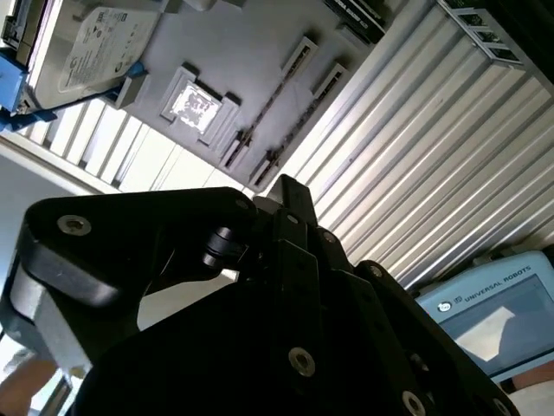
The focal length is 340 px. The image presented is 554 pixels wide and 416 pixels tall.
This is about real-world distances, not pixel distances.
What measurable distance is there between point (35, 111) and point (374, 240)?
355 mm

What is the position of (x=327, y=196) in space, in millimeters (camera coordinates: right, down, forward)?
(58, -13, 390)

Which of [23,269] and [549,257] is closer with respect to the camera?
[23,269]

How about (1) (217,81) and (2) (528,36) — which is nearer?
(2) (528,36)

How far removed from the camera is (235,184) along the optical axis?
38.5cm

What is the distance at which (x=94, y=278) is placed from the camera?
7.1 centimetres

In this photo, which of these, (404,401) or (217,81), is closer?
(404,401)

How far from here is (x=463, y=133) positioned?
1.159ft

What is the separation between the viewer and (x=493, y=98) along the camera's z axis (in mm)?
335

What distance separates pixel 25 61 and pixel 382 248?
1.252 feet

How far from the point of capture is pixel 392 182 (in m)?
0.38

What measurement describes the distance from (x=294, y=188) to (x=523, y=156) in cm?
33.5

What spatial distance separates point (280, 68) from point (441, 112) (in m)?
0.17

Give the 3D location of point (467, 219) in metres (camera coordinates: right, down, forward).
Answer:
(0.226, 0.015, 0.403)

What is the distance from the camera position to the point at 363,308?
0.281 ft

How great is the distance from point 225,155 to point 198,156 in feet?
0.13

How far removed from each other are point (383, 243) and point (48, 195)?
40.5 centimetres

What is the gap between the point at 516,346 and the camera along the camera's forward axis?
1.486ft

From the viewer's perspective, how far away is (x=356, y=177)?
0.38 m

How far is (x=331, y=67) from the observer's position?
31.6cm

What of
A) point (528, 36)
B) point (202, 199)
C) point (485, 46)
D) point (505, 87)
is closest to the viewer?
point (202, 199)

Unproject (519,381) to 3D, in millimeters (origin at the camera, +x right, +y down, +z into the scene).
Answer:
(362, 259, 505)

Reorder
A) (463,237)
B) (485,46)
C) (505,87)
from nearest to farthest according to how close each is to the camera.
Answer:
(485,46)
(505,87)
(463,237)
